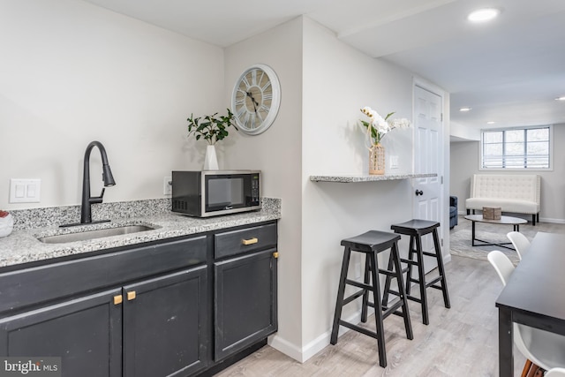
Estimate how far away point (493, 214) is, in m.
5.285
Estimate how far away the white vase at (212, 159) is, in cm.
224.4
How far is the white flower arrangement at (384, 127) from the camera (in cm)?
250.6
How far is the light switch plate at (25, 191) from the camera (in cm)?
169.1
